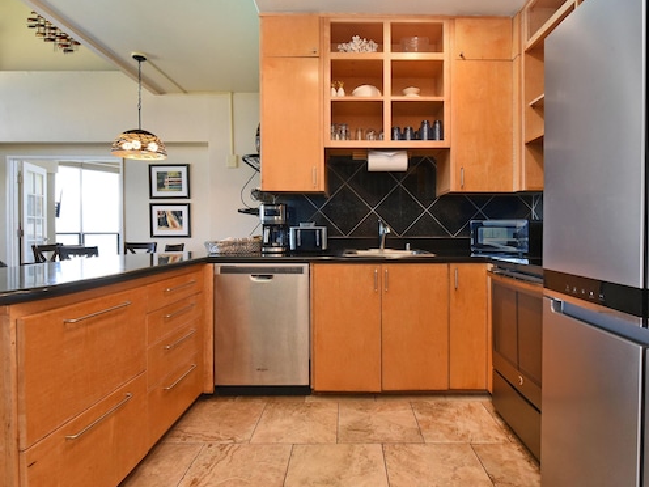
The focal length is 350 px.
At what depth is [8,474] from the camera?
3.35 feet

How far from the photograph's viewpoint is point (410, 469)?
1.56m

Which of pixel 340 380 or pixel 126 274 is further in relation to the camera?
pixel 340 380

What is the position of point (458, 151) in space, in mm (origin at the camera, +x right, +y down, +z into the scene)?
(907, -621, 2281)

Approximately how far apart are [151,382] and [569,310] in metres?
1.67

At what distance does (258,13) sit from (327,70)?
625 mm

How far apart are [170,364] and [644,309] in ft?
6.18

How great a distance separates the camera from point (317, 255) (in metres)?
2.30

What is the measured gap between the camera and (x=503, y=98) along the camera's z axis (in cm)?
223

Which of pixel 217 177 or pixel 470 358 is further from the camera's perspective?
pixel 217 177

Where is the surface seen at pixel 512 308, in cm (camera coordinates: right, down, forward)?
(98, 34, 177)

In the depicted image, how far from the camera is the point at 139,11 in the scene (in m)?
2.57

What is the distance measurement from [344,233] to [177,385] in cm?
151

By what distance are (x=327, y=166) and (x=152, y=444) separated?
1.99 m

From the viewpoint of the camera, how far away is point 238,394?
7.62 feet

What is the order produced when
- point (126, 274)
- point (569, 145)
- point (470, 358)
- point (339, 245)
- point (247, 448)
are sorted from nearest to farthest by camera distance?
point (569, 145) → point (126, 274) → point (247, 448) → point (470, 358) → point (339, 245)

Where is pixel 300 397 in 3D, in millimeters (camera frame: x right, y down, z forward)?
(-138, 956, 2264)

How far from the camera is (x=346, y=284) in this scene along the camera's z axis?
2173mm

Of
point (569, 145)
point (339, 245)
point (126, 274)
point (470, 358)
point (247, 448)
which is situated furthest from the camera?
point (339, 245)

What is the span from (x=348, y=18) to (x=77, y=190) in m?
6.69

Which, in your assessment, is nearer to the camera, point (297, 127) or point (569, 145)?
point (569, 145)

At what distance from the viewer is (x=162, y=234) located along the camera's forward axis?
4499 mm

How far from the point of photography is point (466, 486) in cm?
144
